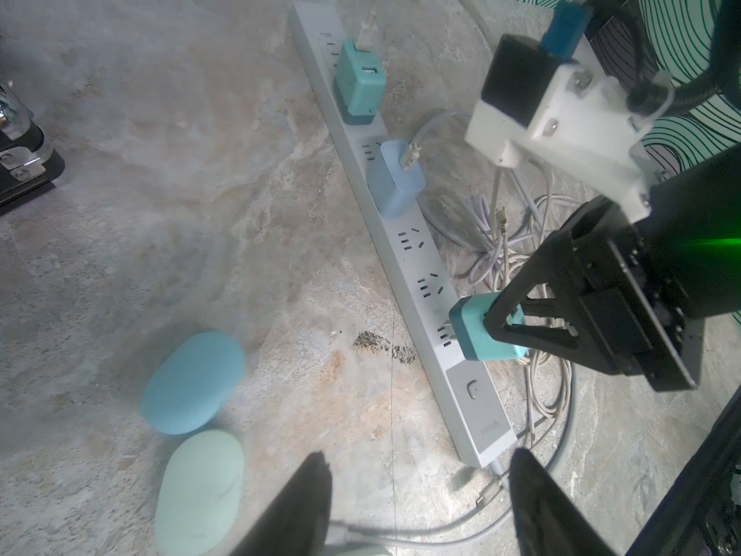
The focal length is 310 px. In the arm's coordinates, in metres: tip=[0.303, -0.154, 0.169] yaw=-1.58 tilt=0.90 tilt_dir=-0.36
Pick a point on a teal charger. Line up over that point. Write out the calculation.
Teal charger: at (361, 82)
Where the gripper would land: (332, 431)
Gap right in the picture: about -0.012 m, after correcting for the viewing angle (in raw pixels, the point is right of the landing spot)
Gap up in the picture: about 0.235 m
Picture right, in the arm's axes = (cos(yaw), sin(yaw)) = (cos(-1.58), sin(-1.58)) = (-0.009, -1.000)
Picture up, in the arm's axes = (-sin(yaw), cos(yaw)) = (1.000, -0.009)
Move = gap right * picture right + gap up * picture up = -0.012 * (-0.009, -1.000) + 0.235 * (1.000, -0.009) = (0.235, 0.010) m
Target = tip + move = (0.303, -0.154) + (0.235, 0.010) = (0.538, -0.144) m
Length of the move = sqrt(0.235^2 + 0.010^2) = 0.235 m
Lined up before moving (within 0.02 m)? 0.235 >= 0.02, so no
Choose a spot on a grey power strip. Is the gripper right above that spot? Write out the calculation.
Grey power strip: at (475, 415)
Where the gripper would land: (332, 431)
Gap right in the picture: about 0.109 m
Gap up in the picture: about 0.008 m
Picture right, in the arm's axes = (cos(yaw), sin(yaw)) = (cos(-1.58), sin(-1.58)) = (-0.009, -1.000)
Picture up, in the arm's axes = (-sin(yaw), cos(yaw)) = (1.000, -0.009)
Move = gap right * picture right + gap up * picture up = 0.109 * (-0.009, -1.000) + 0.008 * (1.000, -0.009) = (0.007, -0.109) m
Target = tip + move = (0.303, -0.154) + (0.007, -0.109) = (0.310, -0.263) m
Length of the move = sqrt(0.007^2 + (-0.109)^2) = 0.109 m
Lined up (within 0.02 m)? 0.109 >= 0.02, so no
